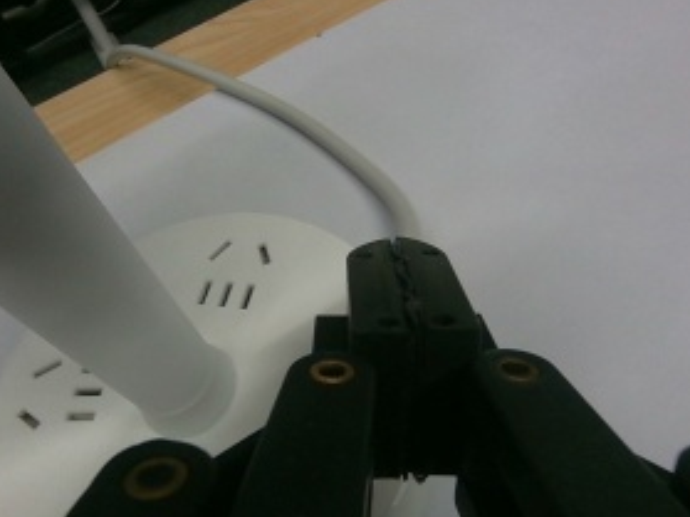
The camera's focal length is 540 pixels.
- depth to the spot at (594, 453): 5.4 centimetres
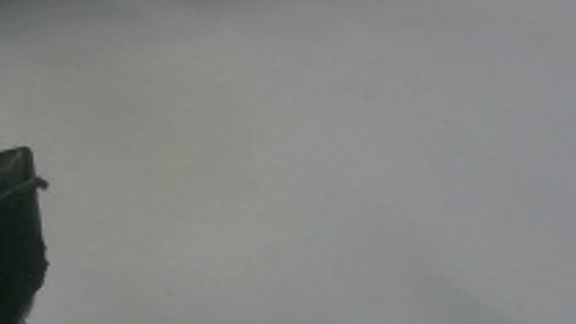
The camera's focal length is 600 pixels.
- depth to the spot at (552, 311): 18.6 centimetres
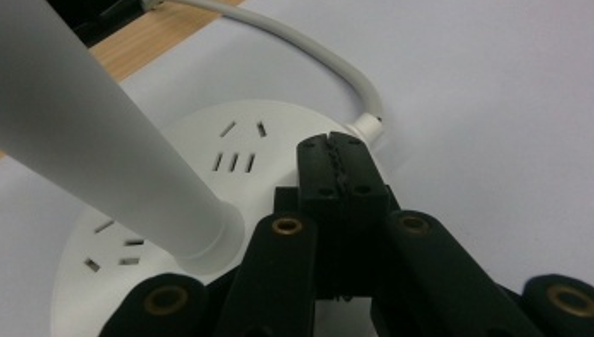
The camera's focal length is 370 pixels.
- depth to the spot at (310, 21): 20.8 centimetres
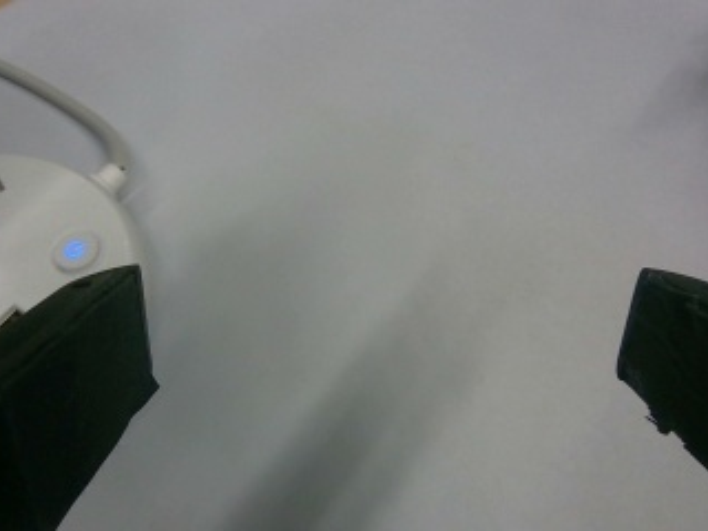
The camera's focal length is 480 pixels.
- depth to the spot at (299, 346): 19.1 centimetres
